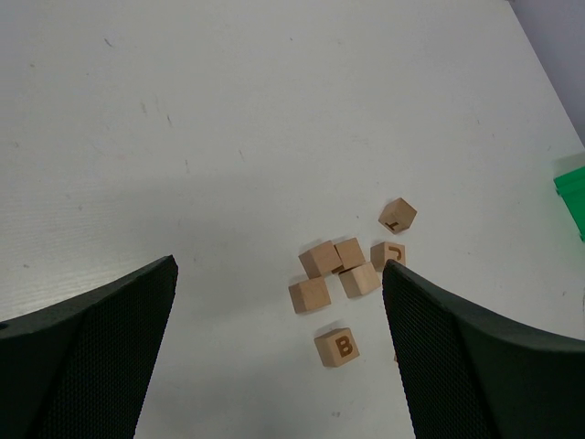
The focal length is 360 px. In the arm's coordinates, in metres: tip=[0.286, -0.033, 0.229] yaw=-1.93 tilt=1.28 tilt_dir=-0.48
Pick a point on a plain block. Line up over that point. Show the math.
Plain block: pixel (309, 294)
Spot straight below the gripper: (202, 318)
Offset right in the picture ≈ 0.100 m
Offset up in the picture ≈ 0.026 m
Picture right, in the arm's axes = (cos(yaw), sin(yaw)) = (cos(-1.93), sin(-1.93)) = (-0.352, -0.936)
Picture up, in the arm's axes = (-sin(yaw), cos(yaw)) = (0.936, -0.352)
Move = offset right · picture right + offset up · picture up = 0.100 · (-0.352, -0.936) + 0.026 · (0.936, -0.352) = (-0.011, -0.103) m
Goal = tip + move = (0.286, -0.033) + (-0.011, -0.103) = (0.275, -0.136) m
Length of the move = √((-0.011)² + (-0.103)²) = 0.104 m
Lined up before moving (within 0.02 m)? 0.104 ≥ 0.02, so no
